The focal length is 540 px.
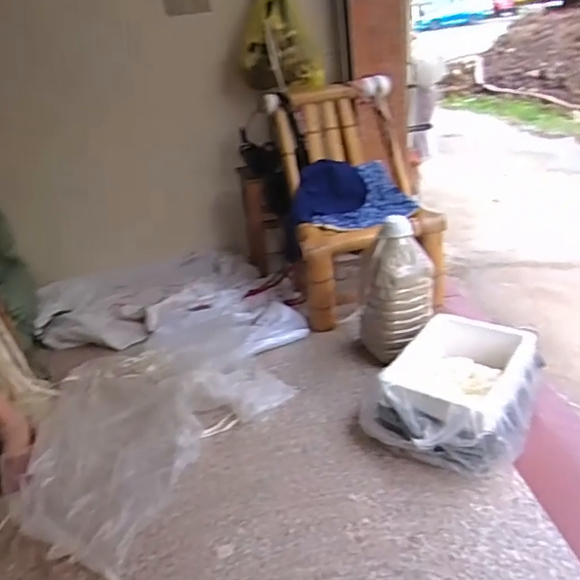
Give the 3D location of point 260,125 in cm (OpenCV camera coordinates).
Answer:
(-10.8, -59.8, 197.5)

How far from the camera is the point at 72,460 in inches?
49.61

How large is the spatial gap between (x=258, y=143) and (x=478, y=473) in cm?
136.7

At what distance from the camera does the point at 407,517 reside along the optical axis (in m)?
1.071

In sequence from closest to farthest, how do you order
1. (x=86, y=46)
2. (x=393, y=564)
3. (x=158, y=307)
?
(x=393, y=564)
(x=158, y=307)
(x=86, y=46)

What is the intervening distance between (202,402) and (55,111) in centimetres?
136.7

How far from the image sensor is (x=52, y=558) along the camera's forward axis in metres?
1.006

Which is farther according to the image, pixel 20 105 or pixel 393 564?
pixel 20 105

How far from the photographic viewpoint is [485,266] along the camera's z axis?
80.88 inches

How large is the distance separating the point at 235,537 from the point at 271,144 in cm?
139.9

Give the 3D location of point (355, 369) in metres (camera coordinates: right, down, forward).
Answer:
(0.188, 0.227, 1.549)

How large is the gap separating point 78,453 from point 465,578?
0.876 metres

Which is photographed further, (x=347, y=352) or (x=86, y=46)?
(x=86, y=46)

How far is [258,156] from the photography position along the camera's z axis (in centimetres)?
203.1

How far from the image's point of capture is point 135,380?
148.7 centimetres

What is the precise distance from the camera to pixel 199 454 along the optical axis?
4.141 ft

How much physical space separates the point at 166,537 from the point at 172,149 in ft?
5.087

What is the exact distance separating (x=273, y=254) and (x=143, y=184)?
64.3 centimetres

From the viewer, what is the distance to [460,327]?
1.362 meters

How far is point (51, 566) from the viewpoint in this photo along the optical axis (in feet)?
3.330

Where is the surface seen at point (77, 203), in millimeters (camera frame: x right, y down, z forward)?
(-865, -352, 2216)

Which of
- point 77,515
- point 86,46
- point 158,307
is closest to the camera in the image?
point 77,515
